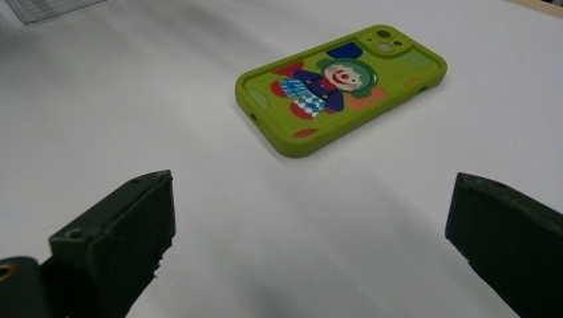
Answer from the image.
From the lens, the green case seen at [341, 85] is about 199 mm away.
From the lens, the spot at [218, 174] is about 167 mm away.
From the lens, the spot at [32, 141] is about 182 mm away.
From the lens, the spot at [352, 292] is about 130 mm away.
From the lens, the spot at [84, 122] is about 192 mm away.
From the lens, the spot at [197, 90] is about 210 mm away.
